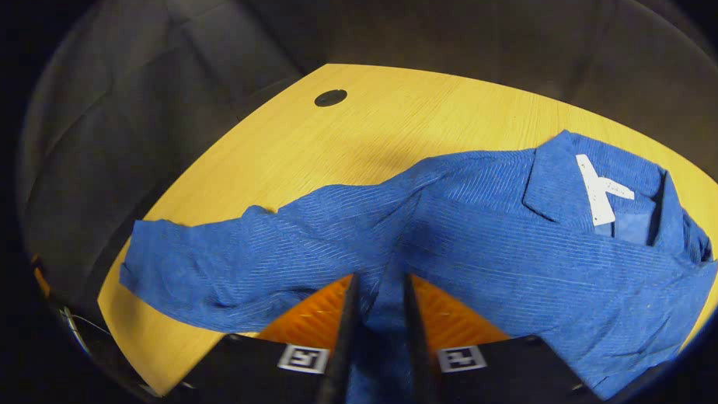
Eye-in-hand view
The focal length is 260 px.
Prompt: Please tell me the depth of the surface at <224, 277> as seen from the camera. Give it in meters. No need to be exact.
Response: 0.21

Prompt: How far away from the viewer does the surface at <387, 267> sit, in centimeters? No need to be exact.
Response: 19

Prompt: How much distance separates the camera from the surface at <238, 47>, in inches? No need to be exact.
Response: 16

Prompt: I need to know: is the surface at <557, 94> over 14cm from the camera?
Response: Yes.

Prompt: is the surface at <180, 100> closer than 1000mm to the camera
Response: Yes.

